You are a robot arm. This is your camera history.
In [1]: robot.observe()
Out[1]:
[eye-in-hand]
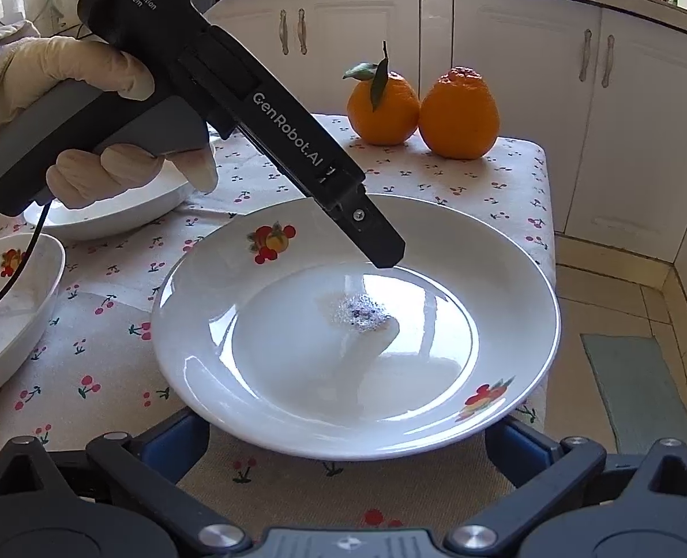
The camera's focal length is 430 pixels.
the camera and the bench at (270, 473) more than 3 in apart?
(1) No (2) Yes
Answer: (2) Yes
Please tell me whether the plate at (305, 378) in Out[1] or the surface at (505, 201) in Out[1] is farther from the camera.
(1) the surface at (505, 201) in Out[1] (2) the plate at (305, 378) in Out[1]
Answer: (1) the surface at (505, 201) in Out[1]
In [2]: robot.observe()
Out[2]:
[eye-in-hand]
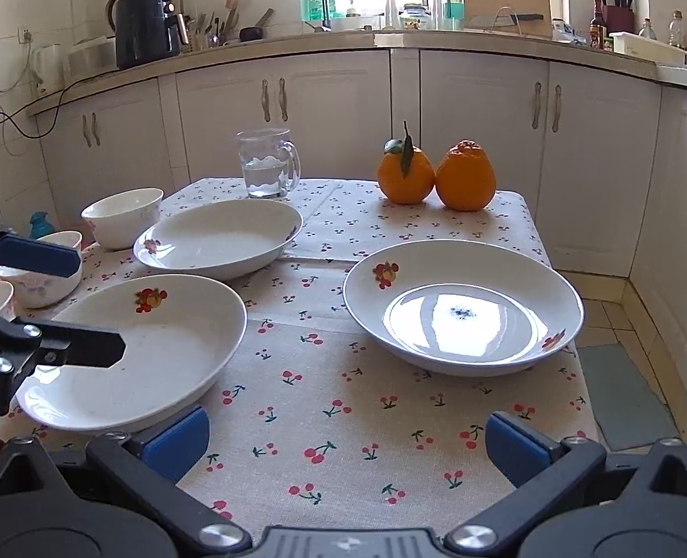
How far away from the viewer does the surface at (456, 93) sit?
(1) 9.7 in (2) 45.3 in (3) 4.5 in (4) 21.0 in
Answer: (2) 45.3 in
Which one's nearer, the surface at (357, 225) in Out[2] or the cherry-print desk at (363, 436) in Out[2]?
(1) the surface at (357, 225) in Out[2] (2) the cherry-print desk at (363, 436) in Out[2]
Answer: (2) the cherry-print desk at (363, 436) in Out[2]
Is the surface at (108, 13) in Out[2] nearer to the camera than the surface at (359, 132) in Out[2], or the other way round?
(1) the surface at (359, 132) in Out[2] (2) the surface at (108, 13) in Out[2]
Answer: (1) the surface at (359, 132) in Out[2]
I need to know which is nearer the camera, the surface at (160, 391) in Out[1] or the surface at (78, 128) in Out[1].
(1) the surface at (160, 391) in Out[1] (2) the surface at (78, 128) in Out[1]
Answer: (2) the surface at (78, 128) in Out[1]
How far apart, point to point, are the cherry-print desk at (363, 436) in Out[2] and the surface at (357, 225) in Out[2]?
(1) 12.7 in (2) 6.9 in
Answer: (1) 12.7 in
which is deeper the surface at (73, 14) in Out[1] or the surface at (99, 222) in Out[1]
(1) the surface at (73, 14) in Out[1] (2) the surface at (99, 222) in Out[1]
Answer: (1) the surface at (73, 14) in Out[1]
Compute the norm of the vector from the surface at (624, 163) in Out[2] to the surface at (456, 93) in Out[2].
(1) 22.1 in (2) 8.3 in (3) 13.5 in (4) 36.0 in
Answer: (1) 22.1 in
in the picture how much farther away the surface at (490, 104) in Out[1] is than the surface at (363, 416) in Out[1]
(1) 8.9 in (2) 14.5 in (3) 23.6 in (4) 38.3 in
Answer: (1) 8.9 in
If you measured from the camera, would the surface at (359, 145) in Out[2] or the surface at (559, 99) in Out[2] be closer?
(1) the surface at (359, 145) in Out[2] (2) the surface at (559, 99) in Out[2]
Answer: (2) the surface at (559, 99) in Out[2]
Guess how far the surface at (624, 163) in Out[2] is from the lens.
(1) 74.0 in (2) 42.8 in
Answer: (2) 42.8 in
